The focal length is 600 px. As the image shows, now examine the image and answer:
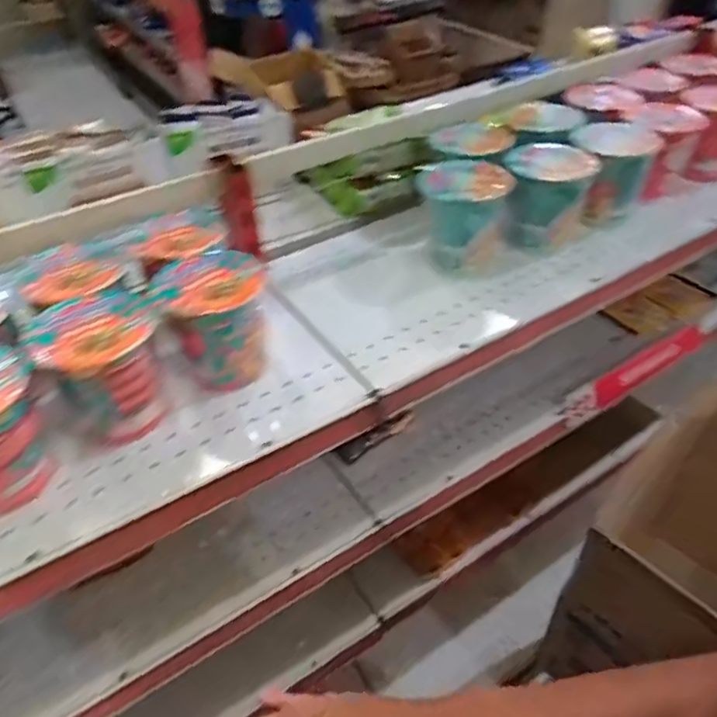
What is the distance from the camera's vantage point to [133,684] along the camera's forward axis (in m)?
0.685

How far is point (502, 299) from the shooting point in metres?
0.716

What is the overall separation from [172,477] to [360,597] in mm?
543

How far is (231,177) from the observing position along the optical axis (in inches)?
27.46

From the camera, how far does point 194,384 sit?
0.612 meters

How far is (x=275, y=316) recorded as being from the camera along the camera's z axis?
2.320ft

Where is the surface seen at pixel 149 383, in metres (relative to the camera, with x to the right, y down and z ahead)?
(-0.187, 0.023, 0.538)

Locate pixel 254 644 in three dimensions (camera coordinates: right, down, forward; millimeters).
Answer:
(-160, 442, 928)

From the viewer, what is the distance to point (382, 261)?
0.770 meters

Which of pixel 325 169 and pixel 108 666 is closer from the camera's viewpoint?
pixel 108 666

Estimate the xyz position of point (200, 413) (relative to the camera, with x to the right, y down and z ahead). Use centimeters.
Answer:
(-15.8, 5.5, 60.0)

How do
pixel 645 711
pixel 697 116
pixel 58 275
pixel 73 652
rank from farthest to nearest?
pixel 697 116, pixel 73 652, pixel 58 275, pixel 645 711

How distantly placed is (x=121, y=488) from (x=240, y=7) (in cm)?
212.8

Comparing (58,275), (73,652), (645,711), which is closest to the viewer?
(645,711)

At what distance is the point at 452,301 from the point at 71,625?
57.5cm

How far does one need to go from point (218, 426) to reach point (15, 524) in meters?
0.187

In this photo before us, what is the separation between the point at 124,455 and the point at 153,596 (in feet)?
0.857

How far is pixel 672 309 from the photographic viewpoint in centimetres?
104.4

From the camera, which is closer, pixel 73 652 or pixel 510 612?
pixel 73 652

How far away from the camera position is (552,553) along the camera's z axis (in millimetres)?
1335

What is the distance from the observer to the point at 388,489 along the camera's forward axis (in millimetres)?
808

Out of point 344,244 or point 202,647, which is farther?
point 344,244

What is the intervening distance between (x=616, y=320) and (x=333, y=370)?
58.1cm
